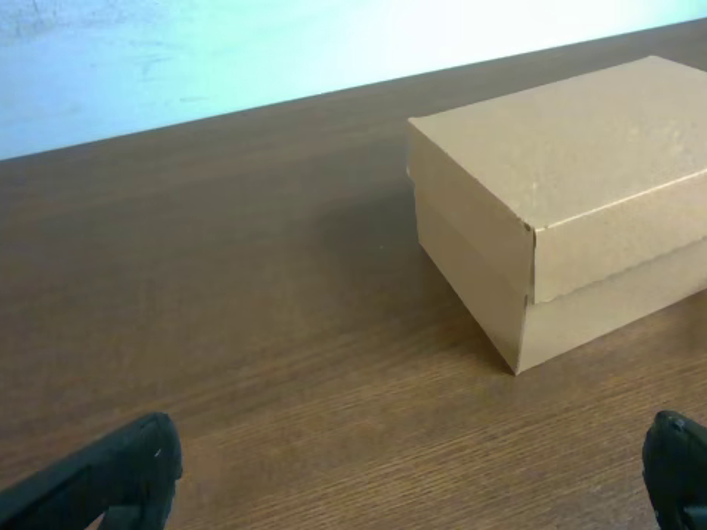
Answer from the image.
What movement along the gripper's own three axes takes its tips to the container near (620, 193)? Measure in inches.

Right: 3.6 inches; up: 0.3 inches; forward: 5.3 inches

